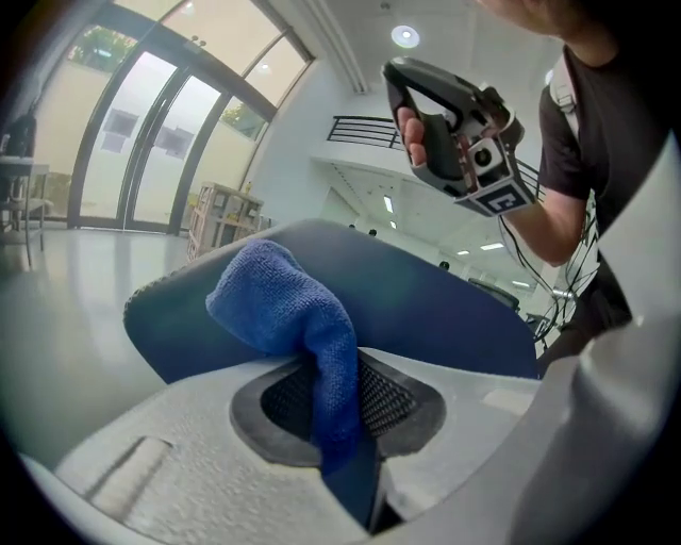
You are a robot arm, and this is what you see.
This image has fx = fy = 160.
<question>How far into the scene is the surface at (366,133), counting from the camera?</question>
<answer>about 2.81 m</answer>
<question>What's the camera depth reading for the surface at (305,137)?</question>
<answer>about 2.76 m</answer>
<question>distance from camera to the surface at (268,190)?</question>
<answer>about 2.75 m</answer>
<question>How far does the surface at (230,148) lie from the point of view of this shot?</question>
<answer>about 1.98 m</answer>
